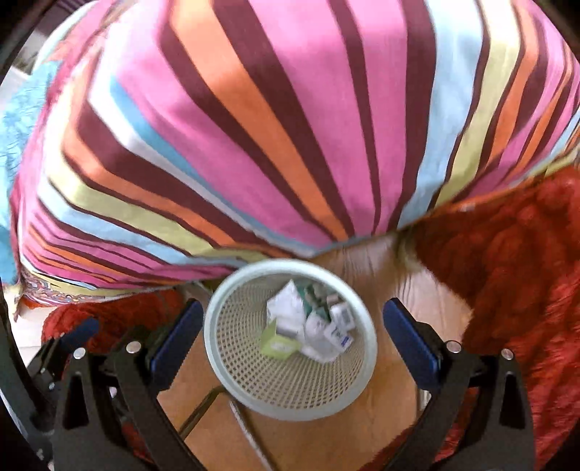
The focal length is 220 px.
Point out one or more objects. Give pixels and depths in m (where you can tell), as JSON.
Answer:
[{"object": "red shaggy rug", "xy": [518, 272]}, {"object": "green box", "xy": [277, 344], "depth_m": 0.367}]

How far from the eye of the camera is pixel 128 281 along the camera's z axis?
0.274 meters

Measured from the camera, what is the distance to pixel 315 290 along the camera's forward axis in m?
0.461

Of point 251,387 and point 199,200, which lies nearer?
point 199,200

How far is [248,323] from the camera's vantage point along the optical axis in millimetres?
398

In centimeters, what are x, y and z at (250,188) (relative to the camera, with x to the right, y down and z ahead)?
(-2.7, -3.1, 13.5)

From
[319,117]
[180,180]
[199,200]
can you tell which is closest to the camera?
[319,117]

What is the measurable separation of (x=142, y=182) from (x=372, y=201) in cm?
17.4

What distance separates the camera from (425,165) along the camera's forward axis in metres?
0.138

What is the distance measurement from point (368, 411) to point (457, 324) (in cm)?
31.7

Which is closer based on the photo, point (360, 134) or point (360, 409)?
point (360, 134)

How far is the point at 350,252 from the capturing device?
491mm

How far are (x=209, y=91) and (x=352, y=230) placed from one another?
24.2cm

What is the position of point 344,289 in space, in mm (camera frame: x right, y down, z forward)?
(61, 64, 262)

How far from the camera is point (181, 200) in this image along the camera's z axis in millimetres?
133

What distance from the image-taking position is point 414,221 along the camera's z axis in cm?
28.8

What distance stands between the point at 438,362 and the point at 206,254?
0.747 feet

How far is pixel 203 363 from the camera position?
22.00 inches
